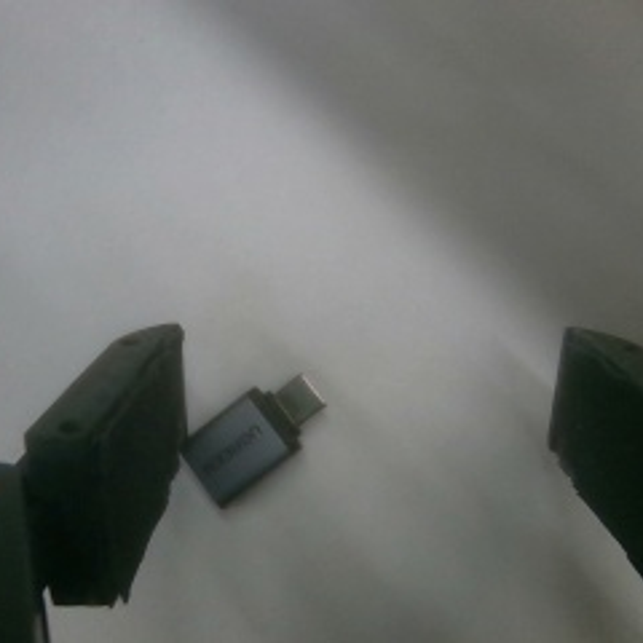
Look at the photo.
Operator: Figure out the length of the small black adapter. (Unit: inches) A rough figure will do.
Robot: I'd guess 1 in.
Operator: camera to the small black adapter distance pls
(Unit: inches) A rough figure will do.
Robot: That's 4 in.
